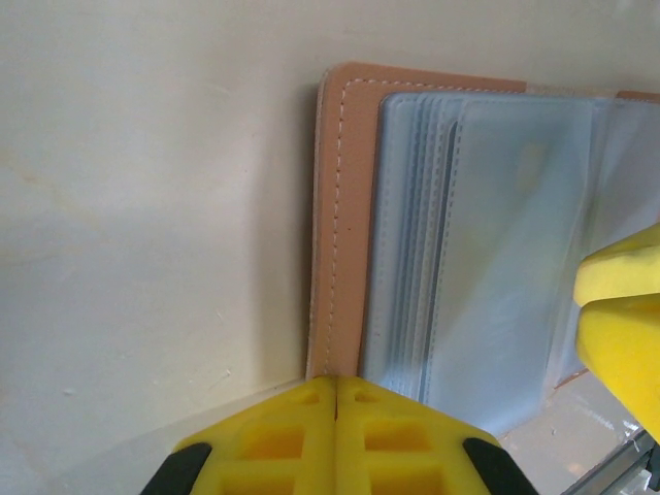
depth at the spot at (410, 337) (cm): 9
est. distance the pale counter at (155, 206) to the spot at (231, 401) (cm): 4
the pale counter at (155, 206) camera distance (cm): 7
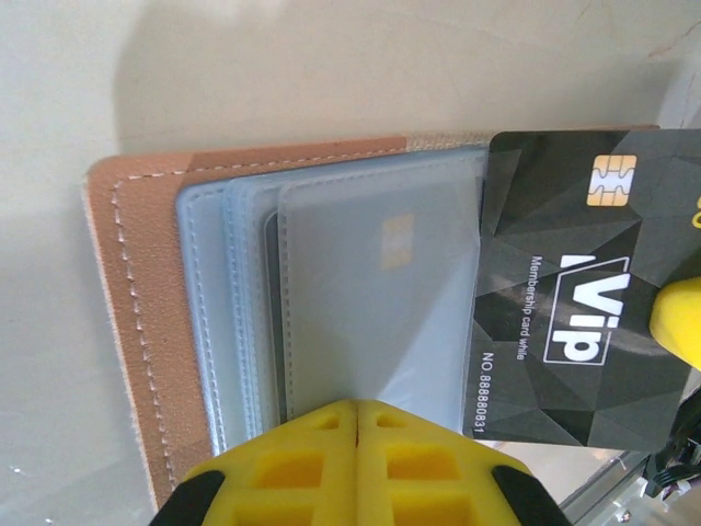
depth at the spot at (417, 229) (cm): 8
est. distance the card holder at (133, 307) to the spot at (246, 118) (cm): 4
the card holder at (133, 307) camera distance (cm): 7
